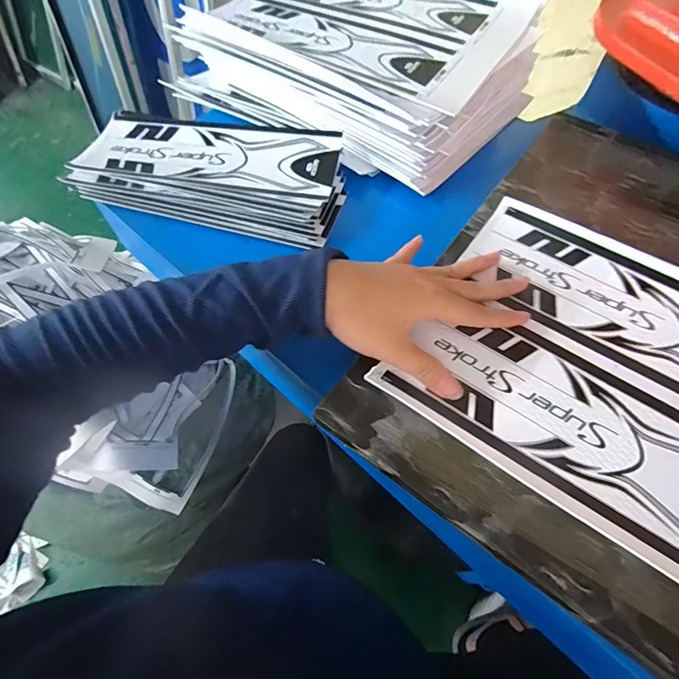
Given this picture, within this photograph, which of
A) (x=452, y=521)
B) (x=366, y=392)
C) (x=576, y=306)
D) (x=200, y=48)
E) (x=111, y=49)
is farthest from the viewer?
(x=111, y=49)

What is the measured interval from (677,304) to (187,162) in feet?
1.555

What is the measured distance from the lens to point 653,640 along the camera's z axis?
218 mm

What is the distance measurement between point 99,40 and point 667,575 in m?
2.197

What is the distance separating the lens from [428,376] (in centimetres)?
27.9

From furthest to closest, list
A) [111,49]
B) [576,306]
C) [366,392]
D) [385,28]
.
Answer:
[111,49]
[385,28]
[576,306]
[366,392]

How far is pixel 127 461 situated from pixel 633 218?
758mm

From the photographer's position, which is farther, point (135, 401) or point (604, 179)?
point (135, 401)

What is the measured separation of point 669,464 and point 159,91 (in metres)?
2.339

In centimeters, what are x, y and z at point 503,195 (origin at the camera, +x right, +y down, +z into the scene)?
(15.6, -13.7, 38.3)

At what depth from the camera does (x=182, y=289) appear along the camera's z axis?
0.275 m

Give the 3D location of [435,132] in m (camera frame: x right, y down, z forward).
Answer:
(0.096, -0.207, 0.402)

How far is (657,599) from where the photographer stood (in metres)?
0.225

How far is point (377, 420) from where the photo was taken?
28.2 cm

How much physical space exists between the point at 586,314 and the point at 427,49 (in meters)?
0.316

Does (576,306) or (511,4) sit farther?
(511,4)

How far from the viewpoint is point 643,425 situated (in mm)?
274

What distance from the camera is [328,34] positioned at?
44.1cm

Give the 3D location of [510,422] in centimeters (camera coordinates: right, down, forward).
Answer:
(11.8, 5.8, 27.7)

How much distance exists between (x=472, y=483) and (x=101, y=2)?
2080mm

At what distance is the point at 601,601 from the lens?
228 millimetres

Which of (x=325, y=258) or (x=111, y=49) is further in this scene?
(x=111, y=49)

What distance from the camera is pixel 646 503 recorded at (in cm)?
25.0
